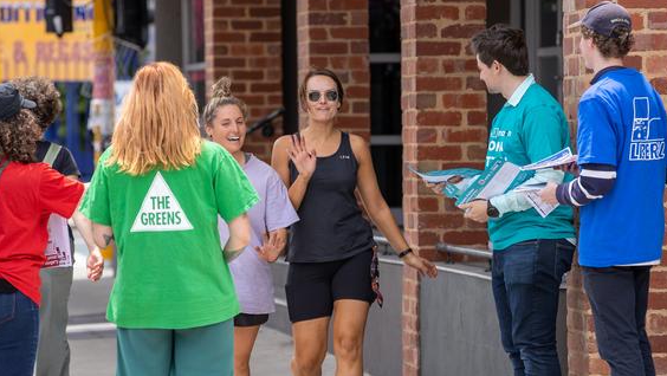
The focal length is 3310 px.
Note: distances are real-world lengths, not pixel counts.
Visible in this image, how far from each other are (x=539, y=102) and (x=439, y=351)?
4.69 metres

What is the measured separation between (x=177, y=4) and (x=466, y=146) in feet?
46.3

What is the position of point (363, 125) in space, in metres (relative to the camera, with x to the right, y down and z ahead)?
(0.22, -0.45, 24.03)

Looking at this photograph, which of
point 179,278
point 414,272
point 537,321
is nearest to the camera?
point 179,278

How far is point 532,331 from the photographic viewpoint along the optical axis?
14140mm

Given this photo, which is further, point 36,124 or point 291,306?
point 291,306

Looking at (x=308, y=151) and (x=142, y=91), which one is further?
(x=308, y=151)

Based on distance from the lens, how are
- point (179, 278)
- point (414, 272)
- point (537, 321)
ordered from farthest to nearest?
point (414, 272), point (537, 321), point (179, 278)

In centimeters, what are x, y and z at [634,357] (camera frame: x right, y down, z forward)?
(117, 66, 1291)

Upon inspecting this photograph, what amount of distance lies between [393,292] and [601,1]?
642 centimetres

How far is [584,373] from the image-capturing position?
1431 cm

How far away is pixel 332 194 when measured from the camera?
1617 centimetres

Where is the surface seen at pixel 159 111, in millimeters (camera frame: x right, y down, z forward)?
(-627, -274, 11913)

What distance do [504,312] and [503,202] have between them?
0.80 meters

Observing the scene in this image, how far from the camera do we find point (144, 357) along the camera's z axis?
40.0 ft

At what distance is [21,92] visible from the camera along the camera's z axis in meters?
15.7

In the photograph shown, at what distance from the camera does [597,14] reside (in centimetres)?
1275

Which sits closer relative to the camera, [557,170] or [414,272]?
[557,170]

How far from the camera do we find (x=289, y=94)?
2760cm

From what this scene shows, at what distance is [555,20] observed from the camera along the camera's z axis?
2168cm

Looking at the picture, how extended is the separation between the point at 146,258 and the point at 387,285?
876 centimetres

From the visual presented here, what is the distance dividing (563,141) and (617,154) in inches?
48.5

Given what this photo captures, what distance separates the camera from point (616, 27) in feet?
41.8
